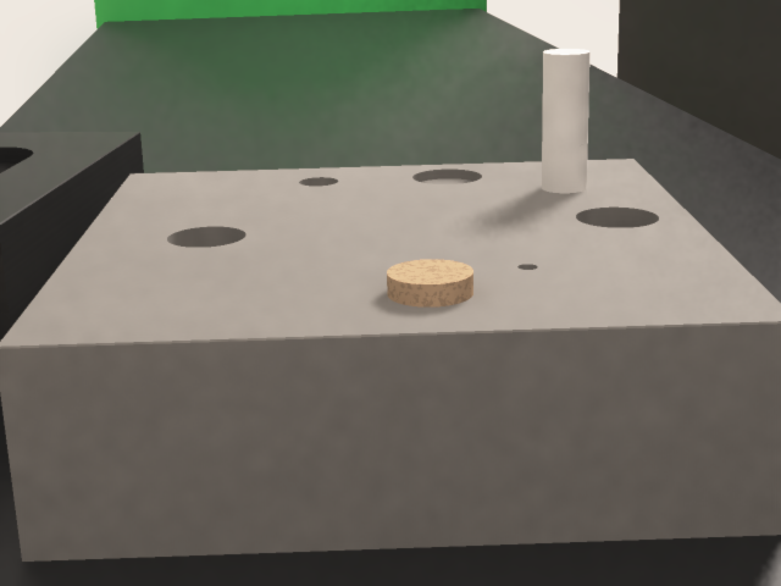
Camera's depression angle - 18°
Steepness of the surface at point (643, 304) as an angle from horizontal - 0°
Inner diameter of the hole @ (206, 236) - 3 centimeters
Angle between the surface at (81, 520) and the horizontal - 90°
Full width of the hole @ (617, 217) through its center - 3 centimeters
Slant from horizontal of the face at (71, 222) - 90°
